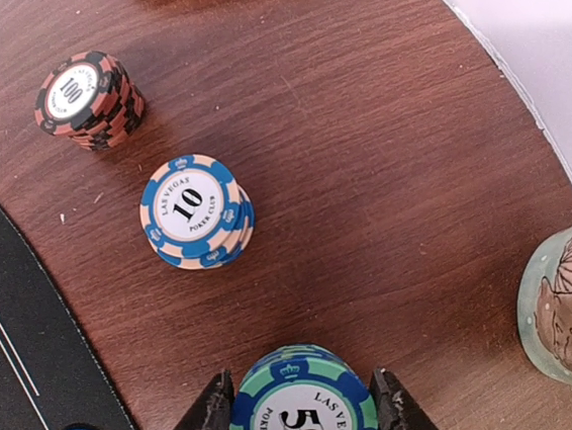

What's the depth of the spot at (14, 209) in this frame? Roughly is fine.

About 0.15 m.

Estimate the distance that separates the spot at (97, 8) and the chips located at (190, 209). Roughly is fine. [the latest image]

About 0.18 m.

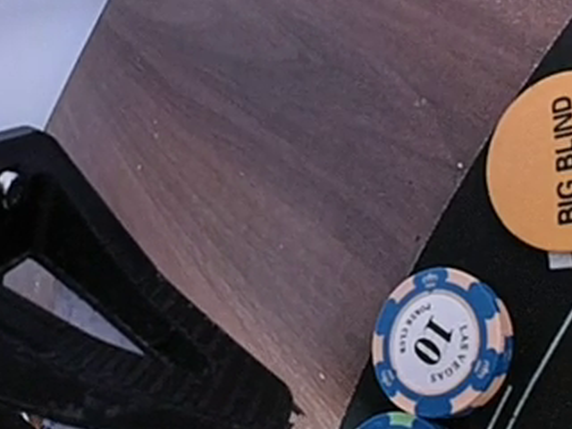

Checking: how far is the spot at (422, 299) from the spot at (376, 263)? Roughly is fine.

About 0.03 m.

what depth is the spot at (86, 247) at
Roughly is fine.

About 0.11 m.

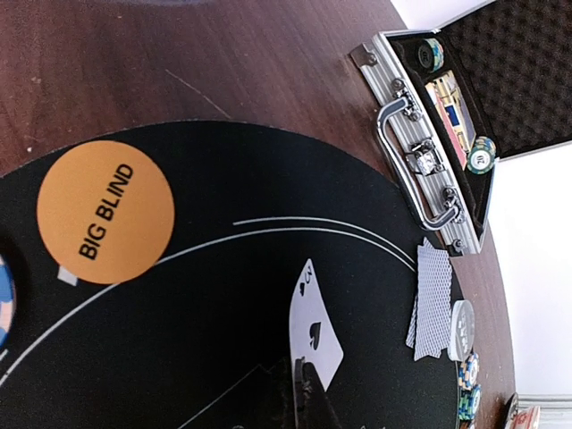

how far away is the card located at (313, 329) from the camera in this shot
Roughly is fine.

About 0.13 m.

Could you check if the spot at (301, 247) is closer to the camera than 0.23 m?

Yes.

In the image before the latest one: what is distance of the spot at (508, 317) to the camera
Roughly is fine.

About 0.15 m.

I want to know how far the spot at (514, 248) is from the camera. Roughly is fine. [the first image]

About 0.13 m.

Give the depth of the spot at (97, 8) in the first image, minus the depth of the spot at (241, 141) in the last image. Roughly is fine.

0.05 m.

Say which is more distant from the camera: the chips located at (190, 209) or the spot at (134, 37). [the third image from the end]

The spot at (134, 37).

